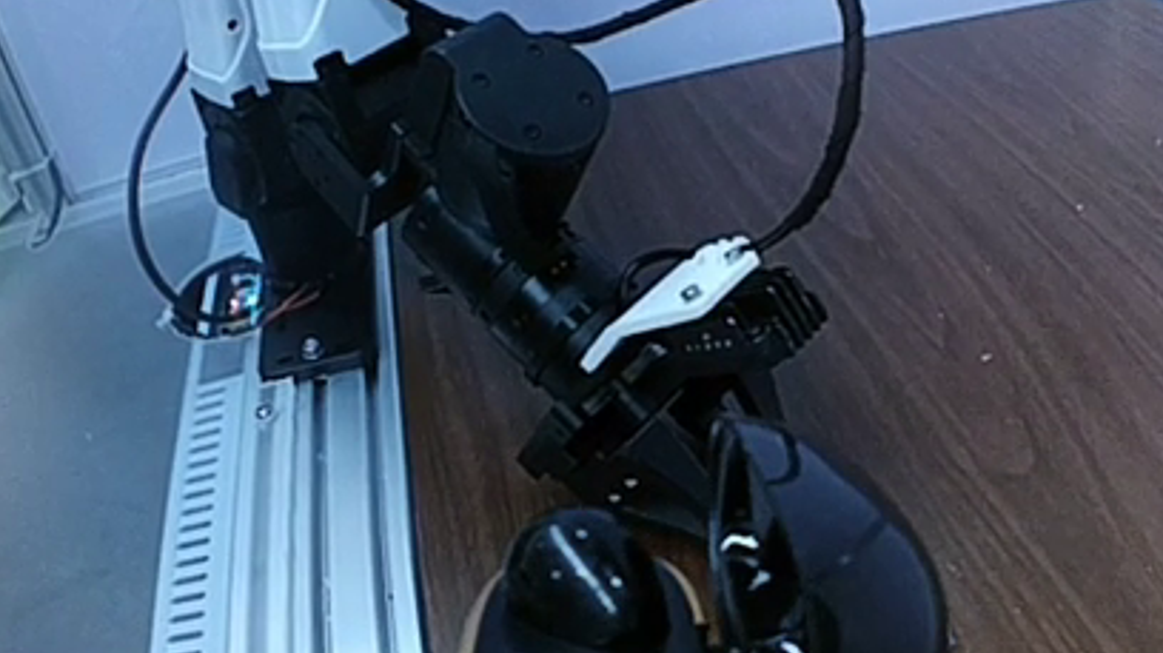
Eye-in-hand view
Q1. Does moving the black earbud at x=580, y=574 a short way to the left in the image take it farther from the lid?
A1. yes

Q2. Does the lid fall inside the left half of the frame?
A2. no

